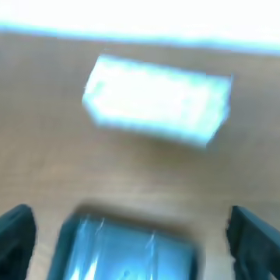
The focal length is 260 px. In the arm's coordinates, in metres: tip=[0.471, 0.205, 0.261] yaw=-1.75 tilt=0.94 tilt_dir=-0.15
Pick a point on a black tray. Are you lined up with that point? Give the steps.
Black tray: at (124, 245)
Going straight down, the gripper lands at: (156, 227)
Gap right in the picture ≈ -0.044 m
Gap up in the picture ≈ -0.023 m
Picture right, in the arm's axes = (cos(yaw), sin(yaw)) = (cos(-1.75), sin(-1.75)) = (-0.178, -0.984)
Picture up, in the arm's axes = (-sin(yaw), cos(yaw)) = (0.984, -0.178)
Move = gap right × picture right + gap up × picture up = -0.044 × (-0.178, -0.984) + (-0.023) × (0.984, -0.178) = (-0.015, 0.047) m
Goal = tip + move = (0.471, 0.205) + (-0.015, 0.047) = (0.456, 0.252) m
Distance to move = √((-0.015)² + 0.047²) = 0.049 m
Lined up (within 0.02 m)? 0.049 ≥ 0.02, so no
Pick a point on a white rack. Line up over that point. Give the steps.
White rack: at (155, 96)
Going straight down, the gripper lands at: (156, 227)
Gap right in the picture ≈ 0.003 m
Gap up in the picture ≈ 0.155 m
Picture right, in the arm's axes = (cos(yaw), sin(yaw)) = (cos(-1.75), sin(-1.75)) = (-0.178, -0.984)
Picture up, in the arm's axes = (-sin(yaw), cos(yaw)) = (0.984, -0.178)
Move = gap right × picture right + gap up × picture up = 0.003 × (-0.178, -0.984) + 0.155 × (0.984, -0.178) = (0.152, -0.031) m
Goal = tip + move = (0.471, 0.205) + (0.152, -0.031) = (0.623, 0.174) m
Distance to move = √(0.152² + (-0.031)²) = 0.155 m
Lined up before the move (within 0.02 m)? 0.155 ≥ 0.02, so no
